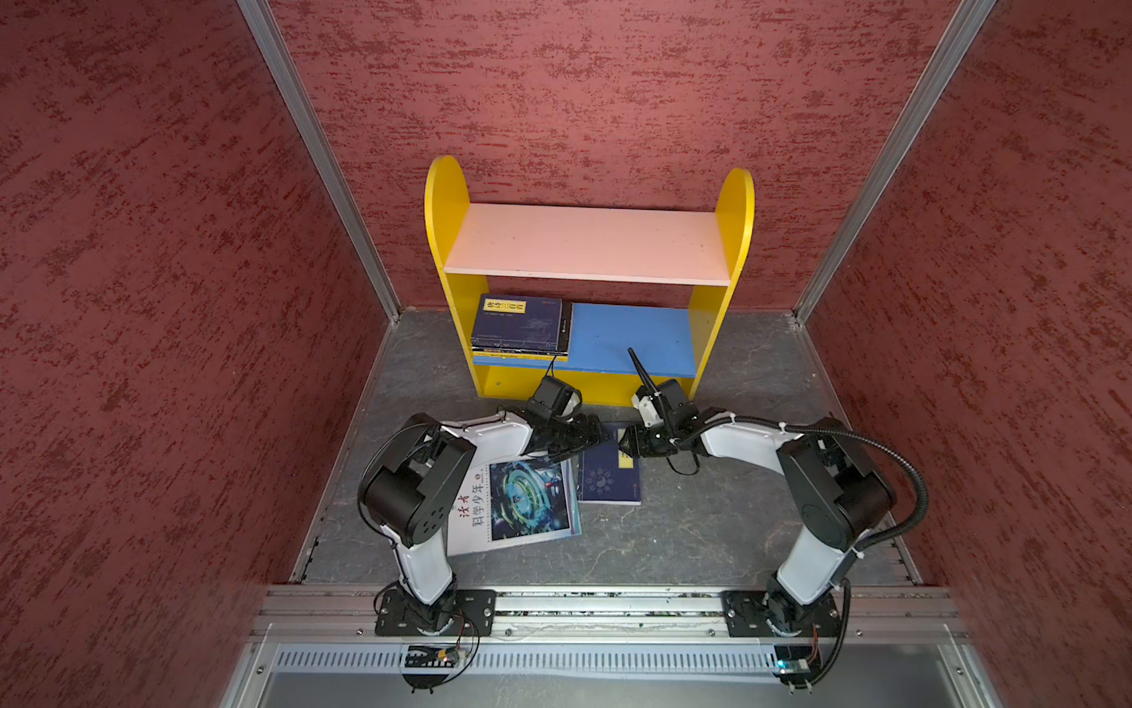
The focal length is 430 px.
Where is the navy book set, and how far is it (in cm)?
(514, 324), 94.9 cm
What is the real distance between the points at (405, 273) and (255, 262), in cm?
45.6
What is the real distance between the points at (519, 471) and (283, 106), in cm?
85.8
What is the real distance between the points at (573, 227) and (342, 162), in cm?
56.2
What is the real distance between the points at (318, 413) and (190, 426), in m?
0.313
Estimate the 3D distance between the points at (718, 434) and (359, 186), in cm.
95.1
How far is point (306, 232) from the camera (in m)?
0.890
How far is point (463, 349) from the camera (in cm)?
91.1
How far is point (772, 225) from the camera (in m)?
1.070
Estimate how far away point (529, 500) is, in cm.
88.3
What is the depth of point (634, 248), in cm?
77.8
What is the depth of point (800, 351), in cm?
118.1
